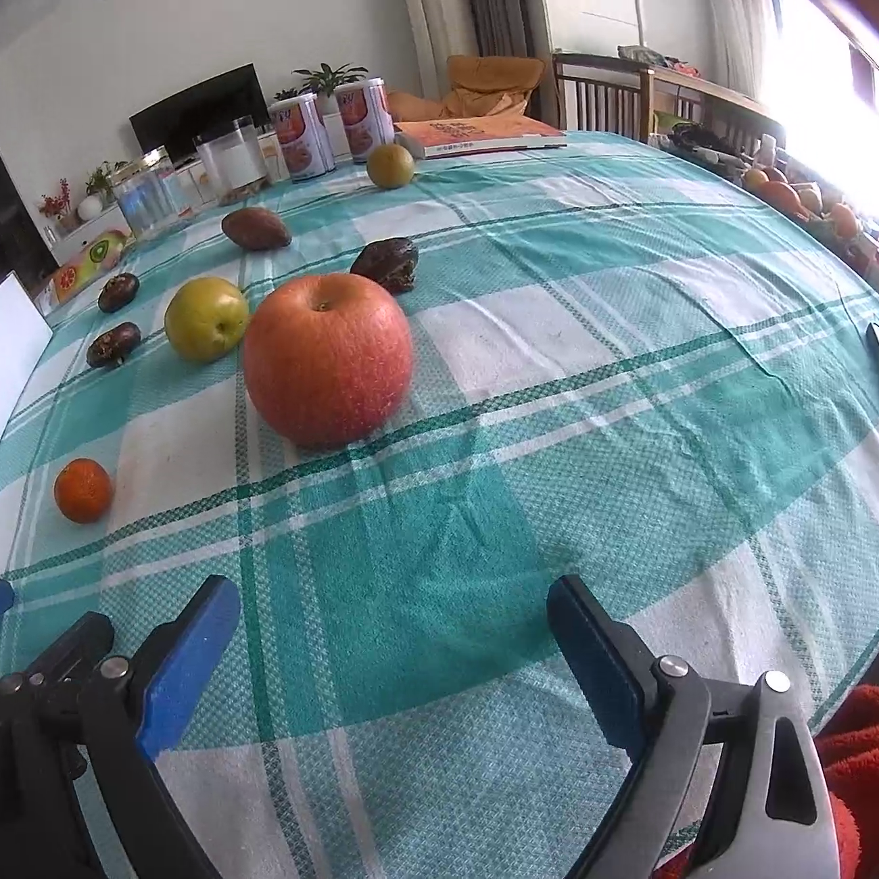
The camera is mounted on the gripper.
Prompt: Before the grasp: does the red apple located at (328,359) fit within a 20 centimeters grip aperture? Format: JSON
Response: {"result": true}

Prompt: How far away from the viewer does the red apple located at (328,359) sit (cm)? Format: JSON
Response: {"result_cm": 13.2}

